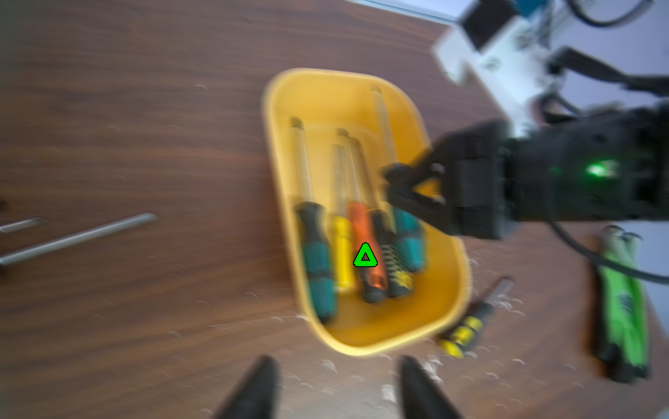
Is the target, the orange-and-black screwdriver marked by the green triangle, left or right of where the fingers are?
right

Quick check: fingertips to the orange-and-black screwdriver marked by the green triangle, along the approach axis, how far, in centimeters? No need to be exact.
about 14 cm

